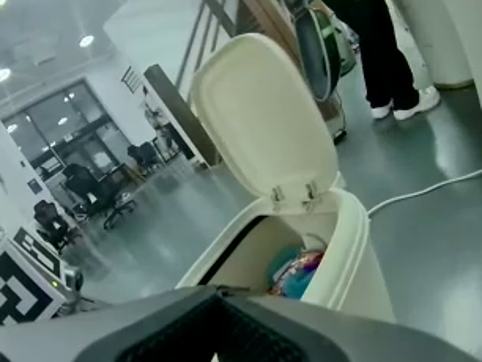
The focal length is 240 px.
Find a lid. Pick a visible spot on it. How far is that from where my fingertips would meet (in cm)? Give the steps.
Where the fingertips would meet: pixel (202, 279), depth ≈ 10.7 cm
Lid: pixel (252, 101), depth ≈ 32.1 cm
Ahead = object depth − fingertip depth = 32.1 − 10.7 = 21.4 cm
Right of the fingertips ≈ 5.6 cm
Down from the fingertips ≈ -14.6 cm
Straight-line distance = √(ahead² + right² + down²) = √(21.4² + 5.6² + (-14.6)²) = 26.5 cm
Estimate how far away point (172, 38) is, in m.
2.884
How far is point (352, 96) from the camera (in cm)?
179.3
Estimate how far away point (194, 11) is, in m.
3.349
